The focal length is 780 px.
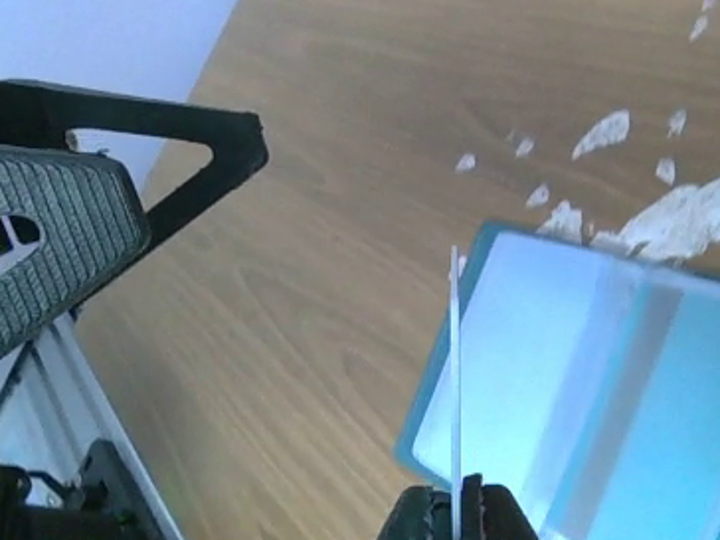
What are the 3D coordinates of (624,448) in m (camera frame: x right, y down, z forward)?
(0.081, 0.055, 0.229)

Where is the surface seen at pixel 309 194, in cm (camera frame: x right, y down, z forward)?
(-2.7, -4.3, 44.4)

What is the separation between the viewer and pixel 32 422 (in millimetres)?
646

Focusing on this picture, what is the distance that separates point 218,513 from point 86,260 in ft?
1.028

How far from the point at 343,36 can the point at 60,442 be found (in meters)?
0.355

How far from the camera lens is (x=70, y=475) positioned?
55.5 centimetres

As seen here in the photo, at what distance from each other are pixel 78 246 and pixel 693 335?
17.6 centimetres

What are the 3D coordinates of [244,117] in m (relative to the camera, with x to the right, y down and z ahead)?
(-0.031, -0.041, 0.213)

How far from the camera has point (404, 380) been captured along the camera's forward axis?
33.4 cm

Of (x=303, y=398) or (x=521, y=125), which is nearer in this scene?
(x=521, y=125)

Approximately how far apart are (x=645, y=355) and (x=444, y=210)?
5.44 inches

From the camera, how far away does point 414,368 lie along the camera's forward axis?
33.2 centimetres

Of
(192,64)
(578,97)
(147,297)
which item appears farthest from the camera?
(192,64)

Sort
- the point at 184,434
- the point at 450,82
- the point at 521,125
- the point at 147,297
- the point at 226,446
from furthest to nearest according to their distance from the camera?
1. the point at 147,297
2. the point at 184,434
3. the point at 226,446
4. the point at 450,82
5. the point at 521,125

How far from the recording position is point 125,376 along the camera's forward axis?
1.797ft

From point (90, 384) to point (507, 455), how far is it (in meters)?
0.403

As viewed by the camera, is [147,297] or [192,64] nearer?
[147,297]

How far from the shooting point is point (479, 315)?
0.970 feet

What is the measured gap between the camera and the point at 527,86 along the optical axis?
336mm

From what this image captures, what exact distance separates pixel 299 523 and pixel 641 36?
10.10 inches

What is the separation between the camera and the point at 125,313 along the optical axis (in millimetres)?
584

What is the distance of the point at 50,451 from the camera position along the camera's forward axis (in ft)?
1.959

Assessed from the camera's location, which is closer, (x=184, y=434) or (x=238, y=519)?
(x=238, y=519)
